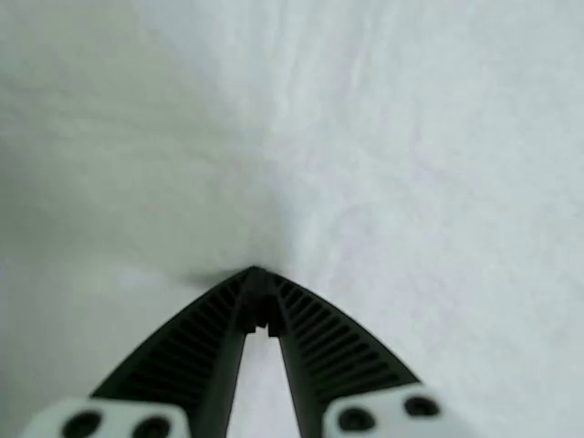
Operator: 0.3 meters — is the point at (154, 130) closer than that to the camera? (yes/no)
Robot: Yes
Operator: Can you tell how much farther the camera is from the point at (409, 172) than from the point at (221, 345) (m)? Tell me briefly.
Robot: The point at (409, 172) is farther by 0.049 meters.
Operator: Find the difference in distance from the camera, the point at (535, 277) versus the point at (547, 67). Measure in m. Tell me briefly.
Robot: The point at (535, 277) sits 0.031 meters further back.
